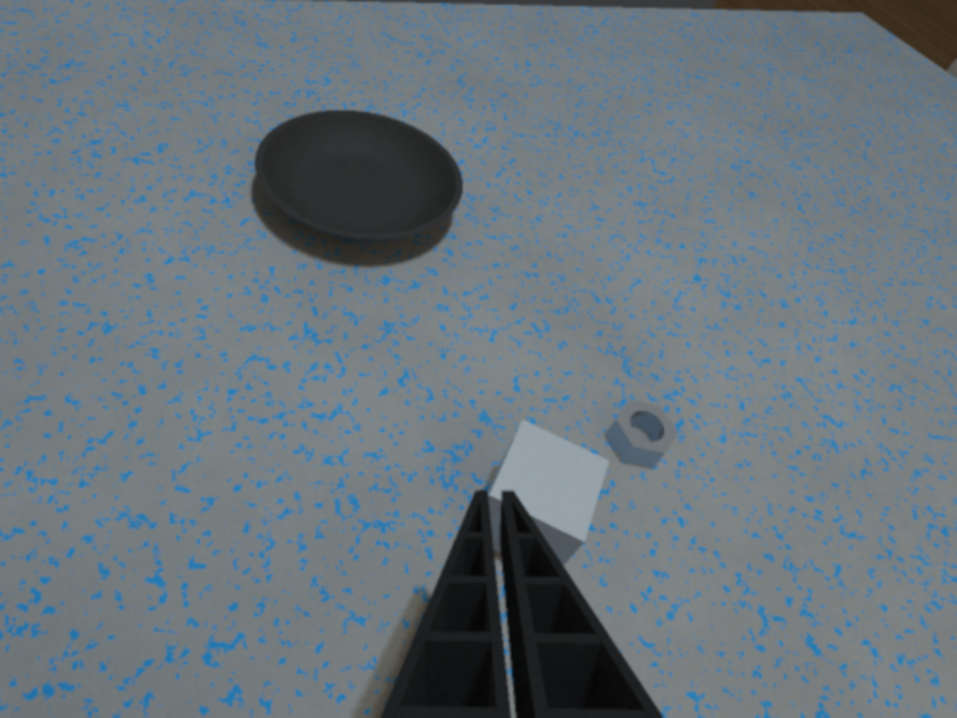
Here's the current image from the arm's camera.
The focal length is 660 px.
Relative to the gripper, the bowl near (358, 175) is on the left.
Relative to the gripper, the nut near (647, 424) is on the right.
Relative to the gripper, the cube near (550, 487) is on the right.
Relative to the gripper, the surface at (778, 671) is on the right.
